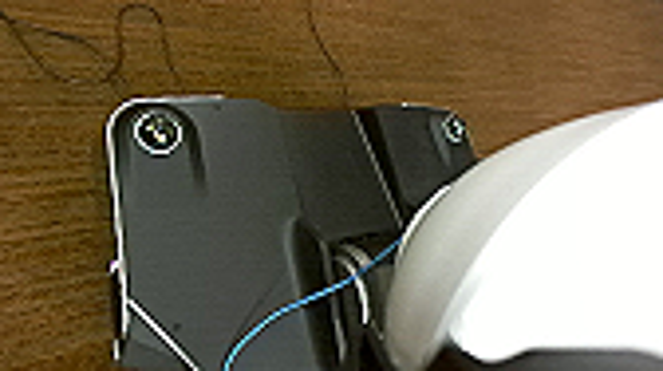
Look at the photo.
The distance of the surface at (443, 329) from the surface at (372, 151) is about 0.55 m.
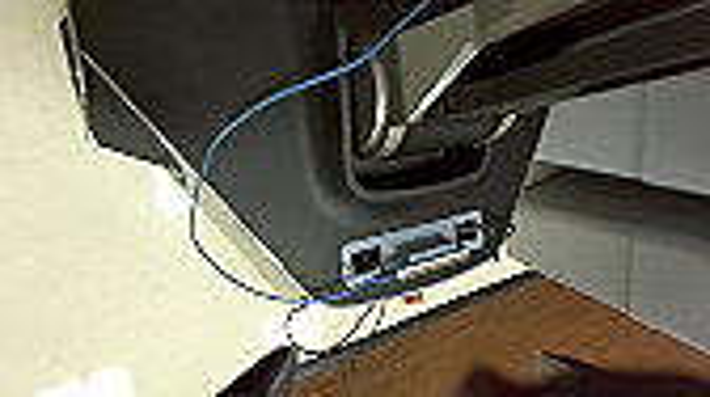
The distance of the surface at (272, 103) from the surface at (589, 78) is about 0.27 m.
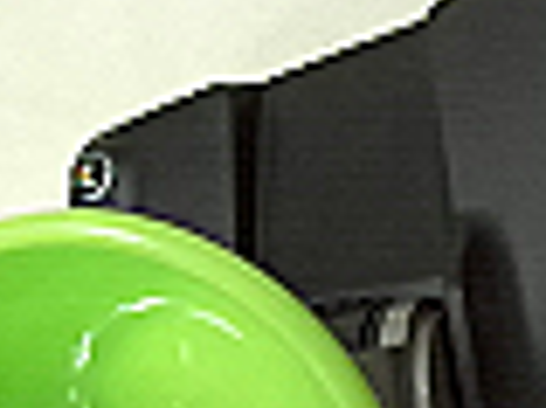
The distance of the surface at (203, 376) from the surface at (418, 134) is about 0.39 m.
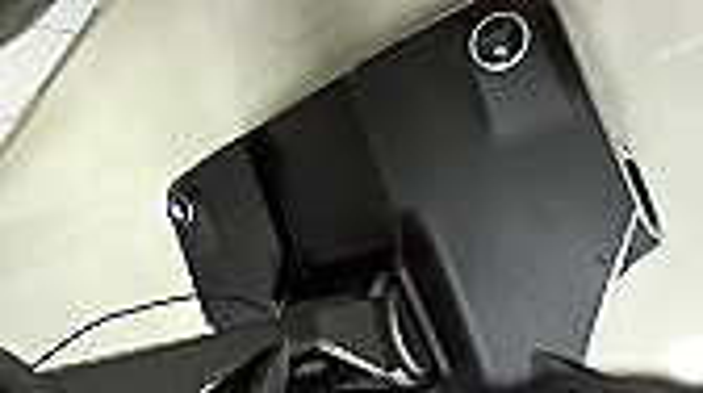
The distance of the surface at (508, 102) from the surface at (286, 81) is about 0.55 m.
